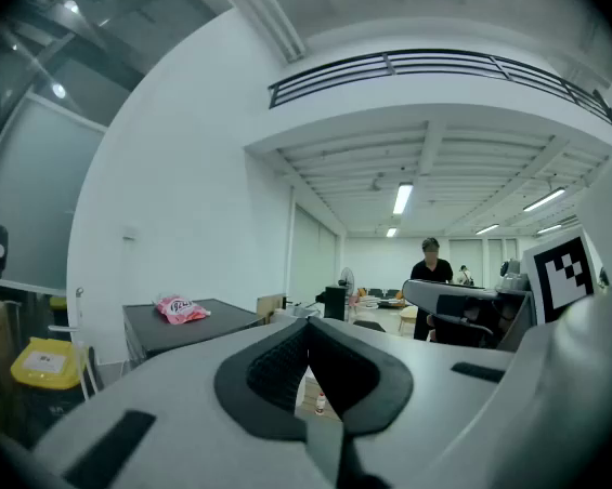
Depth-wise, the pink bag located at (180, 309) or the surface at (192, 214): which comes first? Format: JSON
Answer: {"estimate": "pink bag located at (180, 309)"}
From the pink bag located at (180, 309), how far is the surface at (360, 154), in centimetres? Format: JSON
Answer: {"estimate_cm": 236.3}
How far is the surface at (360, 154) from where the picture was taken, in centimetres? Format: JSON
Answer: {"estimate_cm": 191.9}
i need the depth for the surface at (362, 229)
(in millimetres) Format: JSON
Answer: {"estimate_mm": 5589}
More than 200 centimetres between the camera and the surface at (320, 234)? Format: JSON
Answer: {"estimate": true}
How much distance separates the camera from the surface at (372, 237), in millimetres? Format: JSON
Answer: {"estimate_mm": 5862}
